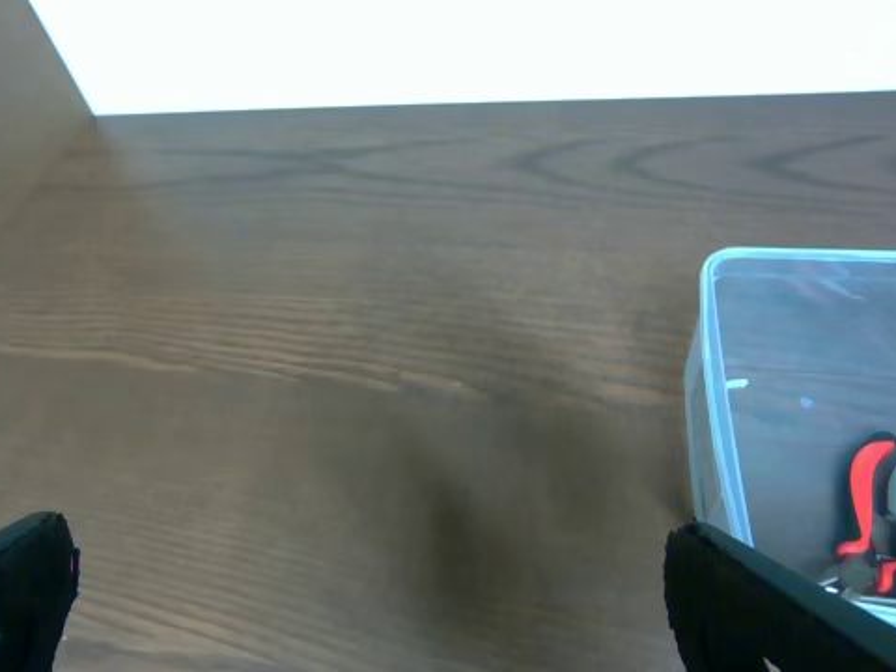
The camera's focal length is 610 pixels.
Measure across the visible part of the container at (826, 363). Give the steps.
Physical span ≈ 16.7 cm
Edges: (825, 251), (825, 574)
Span in pixels = 574 − 251 = 323 px
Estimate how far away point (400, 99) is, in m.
0.636
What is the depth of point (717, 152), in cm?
51.4
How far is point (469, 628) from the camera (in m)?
0.323
